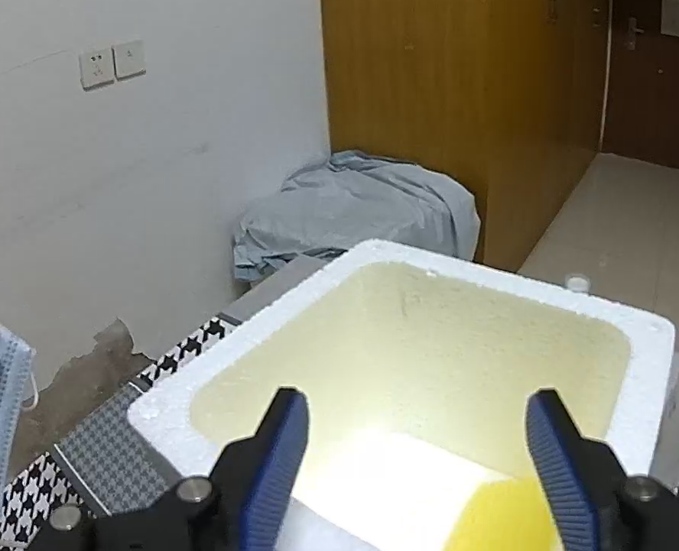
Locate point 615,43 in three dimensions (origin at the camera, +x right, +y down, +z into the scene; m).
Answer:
(2.006, -1.785, 2.757)

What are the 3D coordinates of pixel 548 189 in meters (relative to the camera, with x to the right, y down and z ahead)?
(0.971, -0.412, 2.017)

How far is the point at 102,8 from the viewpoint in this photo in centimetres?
84.9

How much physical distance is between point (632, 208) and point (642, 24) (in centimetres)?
156.7

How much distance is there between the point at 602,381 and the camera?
0.189m

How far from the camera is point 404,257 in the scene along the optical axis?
25.7cm

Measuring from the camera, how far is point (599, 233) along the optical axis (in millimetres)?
2107

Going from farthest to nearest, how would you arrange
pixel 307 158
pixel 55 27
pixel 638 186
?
pixel 638 186 > pixel 307 158 > pixel 55 27

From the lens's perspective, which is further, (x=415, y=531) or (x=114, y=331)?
(x=114, y=331)

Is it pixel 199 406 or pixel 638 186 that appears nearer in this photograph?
pixel 199 406

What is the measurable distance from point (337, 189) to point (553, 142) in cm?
117.1

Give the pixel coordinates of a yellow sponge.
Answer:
(504, 544)

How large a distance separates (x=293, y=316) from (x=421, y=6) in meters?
1.273

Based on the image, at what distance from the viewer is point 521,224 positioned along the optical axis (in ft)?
5.775

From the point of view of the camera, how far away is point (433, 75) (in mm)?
1274

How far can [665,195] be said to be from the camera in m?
2.461

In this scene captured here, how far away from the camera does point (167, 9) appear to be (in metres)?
0.981

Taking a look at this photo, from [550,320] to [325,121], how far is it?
4.940 ft
